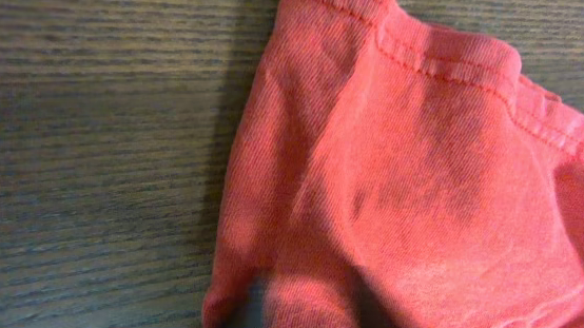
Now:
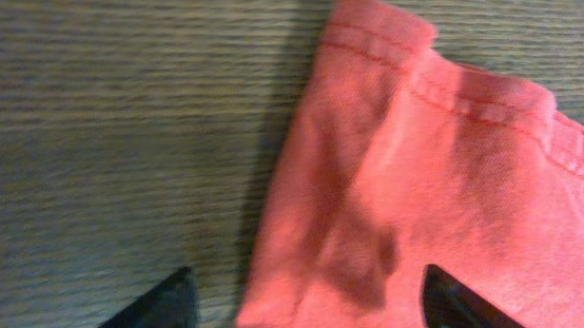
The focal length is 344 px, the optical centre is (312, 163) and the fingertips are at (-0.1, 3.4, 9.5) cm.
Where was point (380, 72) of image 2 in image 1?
[344, 24]
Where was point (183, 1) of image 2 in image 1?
out of view
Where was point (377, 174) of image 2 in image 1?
[344, 134]
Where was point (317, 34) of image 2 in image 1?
out of view
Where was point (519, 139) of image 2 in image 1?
[486, 99]
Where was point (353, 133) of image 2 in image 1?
[317, 89]
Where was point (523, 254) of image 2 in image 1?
[489, 215]
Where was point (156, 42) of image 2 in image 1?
out of view
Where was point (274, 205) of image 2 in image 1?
[238, 168]
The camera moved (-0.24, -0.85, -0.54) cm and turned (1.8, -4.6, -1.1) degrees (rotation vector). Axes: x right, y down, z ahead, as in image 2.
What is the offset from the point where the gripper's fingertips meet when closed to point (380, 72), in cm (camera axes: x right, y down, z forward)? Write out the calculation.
In image 1: (344, 24)
Lens distortion: small
With the camera's turn undone = (344, 24) rotated by (-1.8, 4.6, 1.1) degrees = (374, 36)
Disparity in y = 36 - 72 = -36 px
Pixels from centre = 36 - 163 = -127 px
Depth = (focal length · move down - pixels from centre · move ahead) / disparity = (344 · (-0.85) - (-127) · (-0.54)) / (-36) = (-292.4 - 68.58) / (-36) = -360.98 / (-36) = 10.0 cm
Right of the camera = (x - centre x) · depth / focal length = (380 - 312) · 10.0 / 344 = 2.0 cm
Down from the camera = (y - centre y) · depth / focal length = (72 - 163) · 10.0 / 344 = -2.6 cm
From the fingertips = (right, down, depth) - fingertips = (2.0, -2.6, 10.0) - (-0.1, 3.4, 9.5) = (2.1, -6.0, 0.5) cm
Between the fingers? no
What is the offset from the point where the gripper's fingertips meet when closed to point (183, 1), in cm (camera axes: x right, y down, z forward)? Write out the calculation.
In image 1: out of view, so can't triangulate
Depth ≈ 10.0 cm
Right of the camera = (x - centre x) · depth / focal length = (183 - 312) · 10.0 / 344 = -3.8 cm
Down from the camera = (y - centre y) · depth / focal length = (1 - 163) · 10.0 / 344 = -4.7 cm
From the fingertips = (right, down, depth) - fingertips = (-3.8, -4.7, 10.0) - (-0.1, 3.4, 9.5) = (-3.7, -8.1, 0.5) cm
Between the fingers? no
